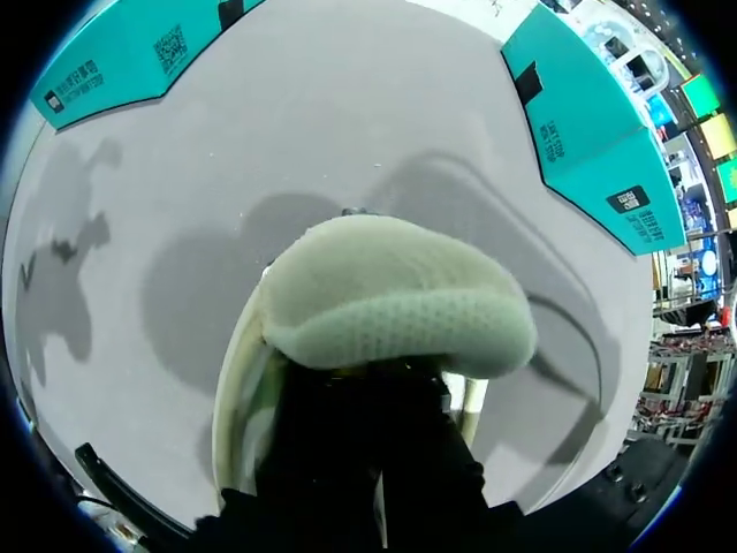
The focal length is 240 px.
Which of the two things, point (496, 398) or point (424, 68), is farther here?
point (424, 68)

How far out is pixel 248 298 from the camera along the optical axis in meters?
0.131

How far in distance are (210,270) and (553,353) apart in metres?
0.290

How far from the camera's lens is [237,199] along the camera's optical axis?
13.7cm

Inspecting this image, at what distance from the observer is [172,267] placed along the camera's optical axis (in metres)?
0.121

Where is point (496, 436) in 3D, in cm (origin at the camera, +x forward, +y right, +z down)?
(15.2, 10.8, 14.7)

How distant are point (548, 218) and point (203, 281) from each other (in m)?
0.296

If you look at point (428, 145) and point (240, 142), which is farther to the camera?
point (428, 145)

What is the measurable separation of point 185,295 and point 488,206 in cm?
22.9

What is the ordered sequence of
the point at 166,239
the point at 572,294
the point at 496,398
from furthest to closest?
the point at 572,294 > the point at 496,398 > the point at 166,239

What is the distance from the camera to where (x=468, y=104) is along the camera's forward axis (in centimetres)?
19.5

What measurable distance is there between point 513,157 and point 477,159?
53 millimetres

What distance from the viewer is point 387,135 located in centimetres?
16.7

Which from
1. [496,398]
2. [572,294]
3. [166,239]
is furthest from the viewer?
[572,294]

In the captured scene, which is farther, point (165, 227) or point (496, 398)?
point (496, 398)

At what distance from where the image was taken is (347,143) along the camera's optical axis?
158 millimetres

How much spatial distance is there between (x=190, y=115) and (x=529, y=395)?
0.385m

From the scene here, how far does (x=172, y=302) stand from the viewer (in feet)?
0.387

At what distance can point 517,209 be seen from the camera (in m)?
0.185

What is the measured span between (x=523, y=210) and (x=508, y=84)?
208 mm

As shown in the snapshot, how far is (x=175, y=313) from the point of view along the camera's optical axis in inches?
4.63

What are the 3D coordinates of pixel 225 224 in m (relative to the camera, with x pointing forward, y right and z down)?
(0.133, -0.092, -0.026)

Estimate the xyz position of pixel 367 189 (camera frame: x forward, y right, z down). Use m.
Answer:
(0.156, -0.002, -0.050)
